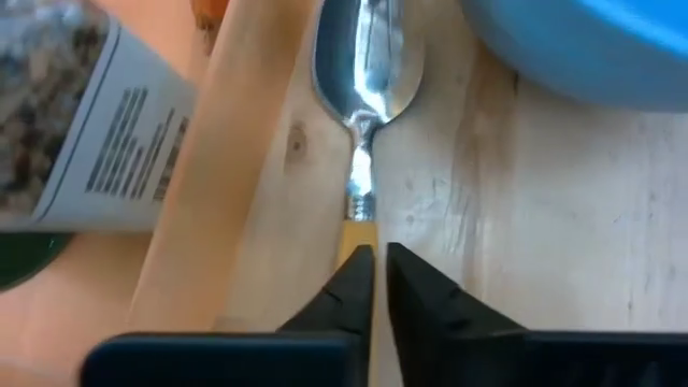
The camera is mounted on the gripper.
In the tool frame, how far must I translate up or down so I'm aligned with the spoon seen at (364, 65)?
Up: 5.7 centimetres.

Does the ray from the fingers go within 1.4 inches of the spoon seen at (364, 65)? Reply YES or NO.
NO.

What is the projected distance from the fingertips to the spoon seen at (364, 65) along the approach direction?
Approx. 4.3 centimetres.

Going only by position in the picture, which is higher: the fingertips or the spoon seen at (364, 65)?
The spoon seen at (364, 65).

